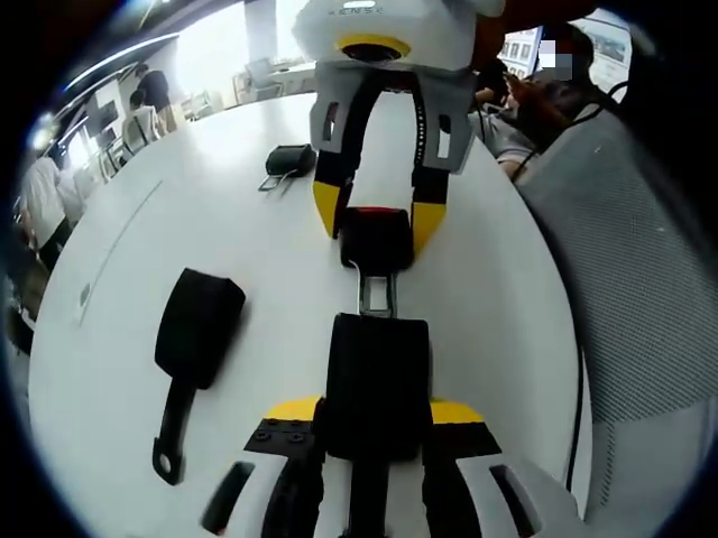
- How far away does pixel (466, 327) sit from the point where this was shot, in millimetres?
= 149
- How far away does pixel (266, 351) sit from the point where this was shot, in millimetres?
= 135
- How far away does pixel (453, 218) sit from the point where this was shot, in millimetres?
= 205
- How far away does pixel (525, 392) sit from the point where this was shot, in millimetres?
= 124
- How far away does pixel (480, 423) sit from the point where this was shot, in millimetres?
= 74
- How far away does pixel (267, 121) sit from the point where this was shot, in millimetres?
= 349
